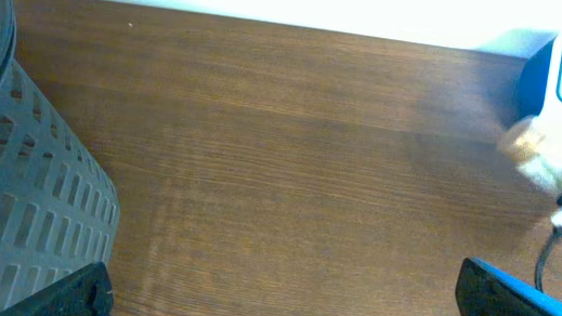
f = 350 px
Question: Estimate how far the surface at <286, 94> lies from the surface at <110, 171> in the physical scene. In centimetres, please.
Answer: 24.3 cm

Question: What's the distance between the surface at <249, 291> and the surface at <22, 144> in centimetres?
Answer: 26.2 cm

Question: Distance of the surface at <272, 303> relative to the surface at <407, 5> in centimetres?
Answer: 40.9 cm

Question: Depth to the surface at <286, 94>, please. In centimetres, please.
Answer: 47.6 cm

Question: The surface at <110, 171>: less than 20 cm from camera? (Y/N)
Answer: N

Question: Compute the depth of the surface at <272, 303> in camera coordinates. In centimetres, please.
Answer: 38.2 cm

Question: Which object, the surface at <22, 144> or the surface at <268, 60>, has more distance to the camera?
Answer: The surface at <268, 60>

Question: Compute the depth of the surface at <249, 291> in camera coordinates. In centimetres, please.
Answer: 38.6 cm

